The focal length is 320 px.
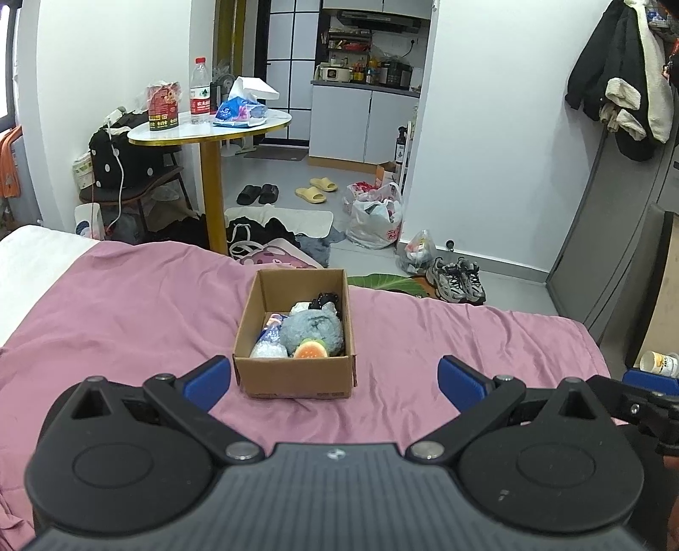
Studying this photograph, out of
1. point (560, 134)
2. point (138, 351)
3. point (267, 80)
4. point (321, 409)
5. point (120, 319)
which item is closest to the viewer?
point (321, 409)

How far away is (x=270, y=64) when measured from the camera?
2.423 metres

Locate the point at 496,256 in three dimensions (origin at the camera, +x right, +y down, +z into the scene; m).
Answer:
(0.840, -0.143, 1.480)

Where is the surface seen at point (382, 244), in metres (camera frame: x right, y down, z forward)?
(0.241, -0.198, 1.563)

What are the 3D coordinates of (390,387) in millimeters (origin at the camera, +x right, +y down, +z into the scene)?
(86, 157, 456)

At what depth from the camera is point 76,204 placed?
3.518 feet

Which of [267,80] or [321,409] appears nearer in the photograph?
[321,409]

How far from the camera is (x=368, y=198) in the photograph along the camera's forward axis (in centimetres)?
153.2

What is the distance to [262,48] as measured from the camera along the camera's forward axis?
2.311 m

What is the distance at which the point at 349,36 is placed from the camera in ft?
6.923

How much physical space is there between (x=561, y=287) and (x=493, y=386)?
1.671 meters

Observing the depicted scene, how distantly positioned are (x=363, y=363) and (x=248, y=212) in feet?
4.810

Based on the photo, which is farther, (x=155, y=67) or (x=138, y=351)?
(x=155, y=67)

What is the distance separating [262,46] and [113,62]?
187.7 centimetres

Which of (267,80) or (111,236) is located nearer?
(111,236)

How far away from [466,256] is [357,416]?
4.280 feet

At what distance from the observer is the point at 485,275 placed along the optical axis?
1.492 metres

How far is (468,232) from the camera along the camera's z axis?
144.2 centimetres

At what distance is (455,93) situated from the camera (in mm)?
1062

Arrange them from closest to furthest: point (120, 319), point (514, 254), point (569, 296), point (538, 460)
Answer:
point (538, 460)
point (120, 319)
point (569, 296)
point (514, 254)

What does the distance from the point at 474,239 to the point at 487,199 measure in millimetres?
224

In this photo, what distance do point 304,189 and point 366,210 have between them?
0.737 meters

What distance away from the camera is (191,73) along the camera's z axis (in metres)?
1.166
